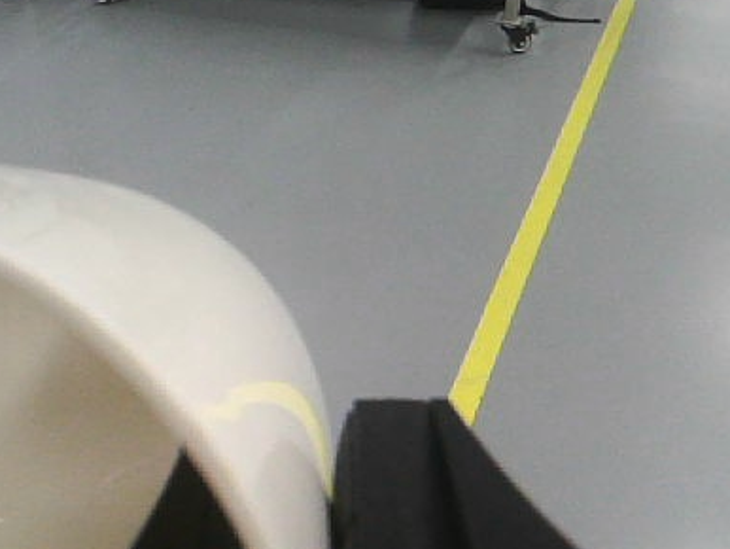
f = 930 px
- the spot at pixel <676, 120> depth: 2.30 m.
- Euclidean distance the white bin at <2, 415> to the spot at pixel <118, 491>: 0.02 m.
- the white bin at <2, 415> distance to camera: 0.15 m.
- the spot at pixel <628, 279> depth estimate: 1.80 m.
